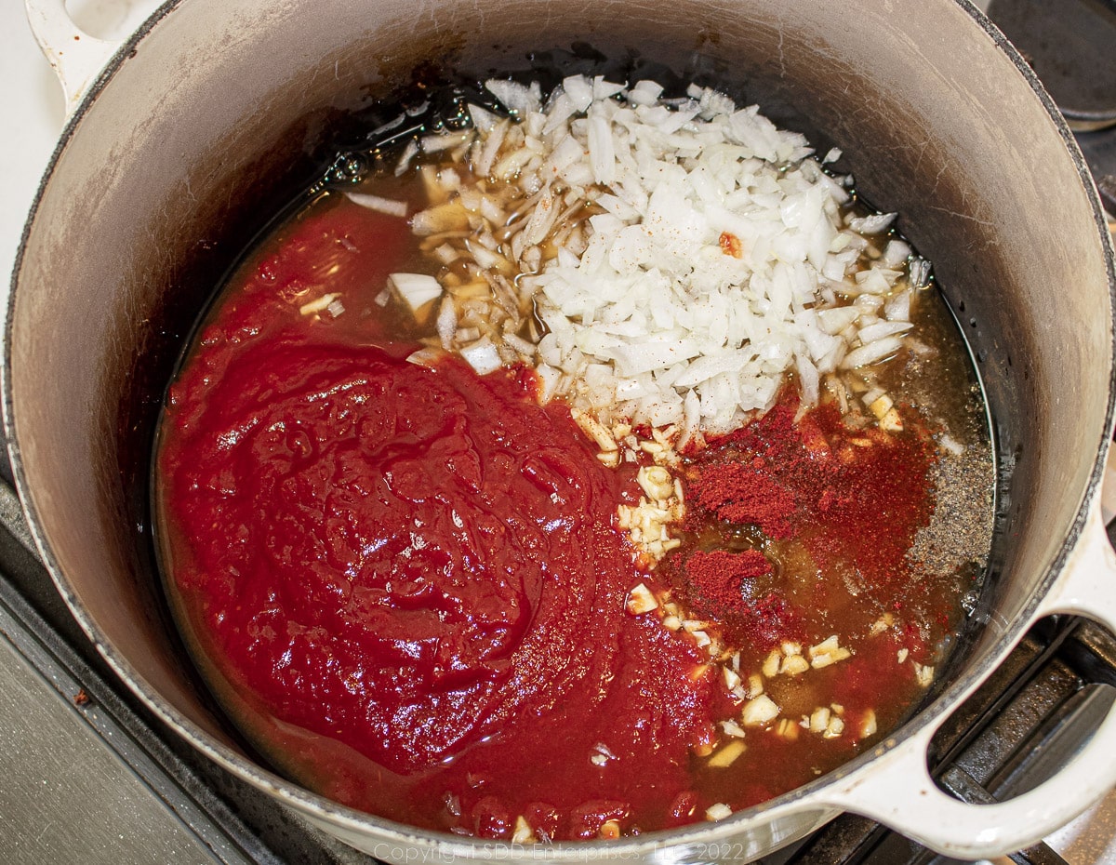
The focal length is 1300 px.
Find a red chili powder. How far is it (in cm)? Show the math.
Position in the image: (817, 487)
Opposite edges: (690, 481), (931, 497)
Apparent span = √((931 - 690)² + (497 - 481)²) = 242 px
Real span ≈ 7.2 cm
Depth = focal length × real span / apparent span = 1300 × 7.2 / 242 = 38.7 cm
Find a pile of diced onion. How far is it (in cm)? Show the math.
Position in the image: (652, 255)
Opposite edges: (352, 196), (910, 308)
Apparent span = √((910 - 352)² + (308 - 196)²) = 569 px
Real span ≈ 18.0 cm
Depth = focal length × real span / apparent span = 1300 × 18.0 / 569 = 41.1 cm
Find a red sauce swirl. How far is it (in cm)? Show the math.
Position in the image: (412, 571)
Opposite edges: (211, 322), (626, 826)
Apparent span = √((626 - 211)² + (826 - 322)²) = 653 px
Real span ≈ 18.6 cm
Depth = focal length × real span / apparent span = 1300 × 18.6 / 653 = 37.0 cm
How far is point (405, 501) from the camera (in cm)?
37.3
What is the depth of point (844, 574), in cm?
38.3
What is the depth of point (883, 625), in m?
0.379
